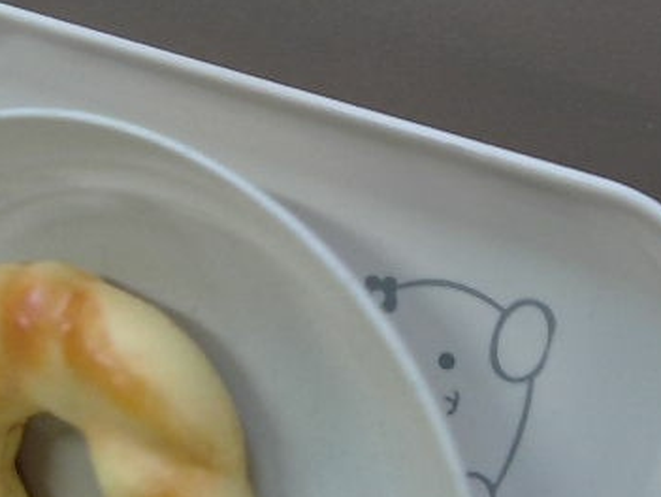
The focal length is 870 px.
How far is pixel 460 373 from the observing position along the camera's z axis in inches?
7.48

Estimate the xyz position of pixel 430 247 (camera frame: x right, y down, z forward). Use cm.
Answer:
(2.2, 0.0, 18.9)

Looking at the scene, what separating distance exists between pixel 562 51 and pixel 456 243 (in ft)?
0.150

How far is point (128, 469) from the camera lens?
176 millimetres

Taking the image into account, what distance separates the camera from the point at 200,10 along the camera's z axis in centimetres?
20.8

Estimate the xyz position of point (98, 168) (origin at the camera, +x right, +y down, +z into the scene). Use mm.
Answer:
(-50, -17, 188)

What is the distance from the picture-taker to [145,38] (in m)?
0.215

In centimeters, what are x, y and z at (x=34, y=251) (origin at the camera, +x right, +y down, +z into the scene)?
(-6.8, 0.1, 20.4)

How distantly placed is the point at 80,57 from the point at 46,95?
14mm

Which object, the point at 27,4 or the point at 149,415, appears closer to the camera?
the point at 149,415

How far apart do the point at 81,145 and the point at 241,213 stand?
3.8cm

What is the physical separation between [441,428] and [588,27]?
0.086 m

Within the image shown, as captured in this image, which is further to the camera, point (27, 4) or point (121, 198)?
point (27, 4)

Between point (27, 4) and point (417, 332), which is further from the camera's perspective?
point (27, 4)

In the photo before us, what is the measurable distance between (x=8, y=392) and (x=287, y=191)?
0.075 meters

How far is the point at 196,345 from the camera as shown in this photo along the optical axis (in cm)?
18.7

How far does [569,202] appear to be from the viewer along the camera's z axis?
175 millimetres

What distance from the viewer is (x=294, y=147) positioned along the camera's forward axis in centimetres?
19.9

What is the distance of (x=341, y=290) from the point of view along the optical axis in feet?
0.578

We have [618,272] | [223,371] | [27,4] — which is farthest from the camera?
[27,4]

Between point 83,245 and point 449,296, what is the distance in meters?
0.084

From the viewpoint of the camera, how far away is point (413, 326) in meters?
0.193

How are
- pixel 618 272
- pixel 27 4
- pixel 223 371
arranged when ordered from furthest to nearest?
pixel 27 4, pixel 223 371, pixel 618 272
